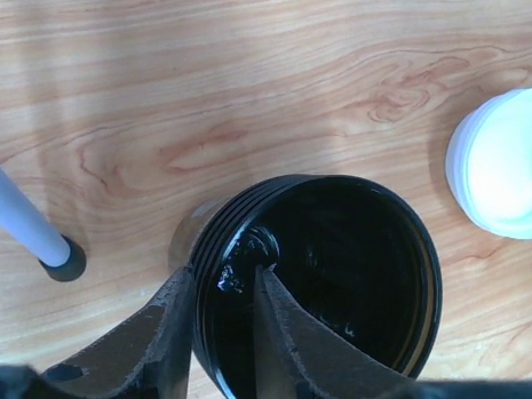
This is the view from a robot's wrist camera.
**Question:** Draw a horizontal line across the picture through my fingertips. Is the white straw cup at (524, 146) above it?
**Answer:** Yes.

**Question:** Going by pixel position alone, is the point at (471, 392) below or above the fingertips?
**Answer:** The point at (471, 392) appears below the fingertips in the picture.

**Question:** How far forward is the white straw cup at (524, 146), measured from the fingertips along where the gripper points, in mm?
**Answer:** Roughly 152 millimeters ahead of the tips.

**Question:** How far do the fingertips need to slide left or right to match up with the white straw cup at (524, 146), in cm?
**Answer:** Just about 18.8 centimeters to the right.

